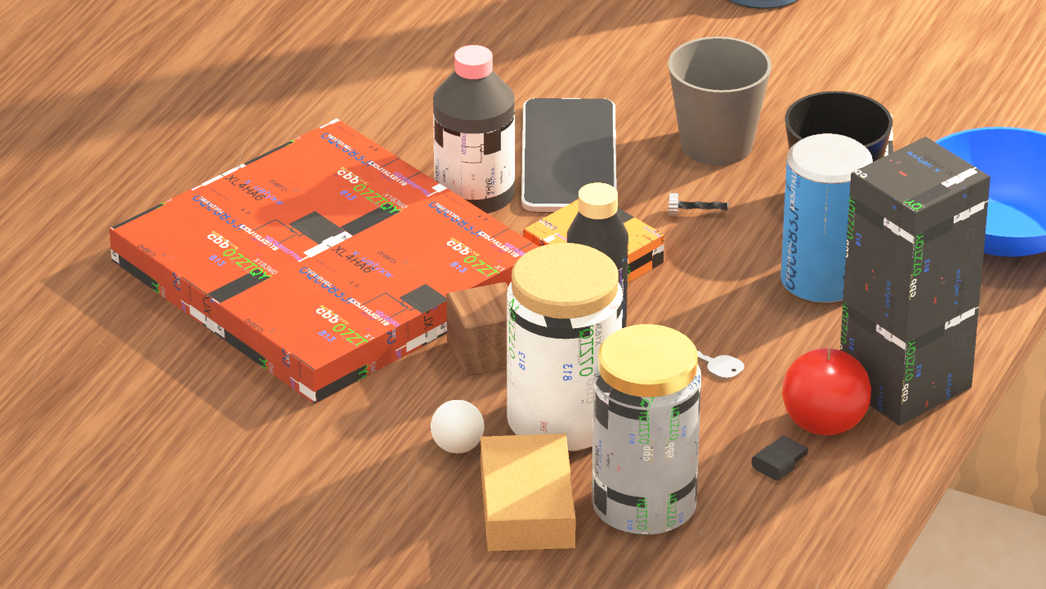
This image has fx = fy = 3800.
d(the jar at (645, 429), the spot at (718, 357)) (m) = 0.25
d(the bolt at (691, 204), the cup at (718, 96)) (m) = 0.09
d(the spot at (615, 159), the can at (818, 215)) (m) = 0.26
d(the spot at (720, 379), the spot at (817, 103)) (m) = 0.30
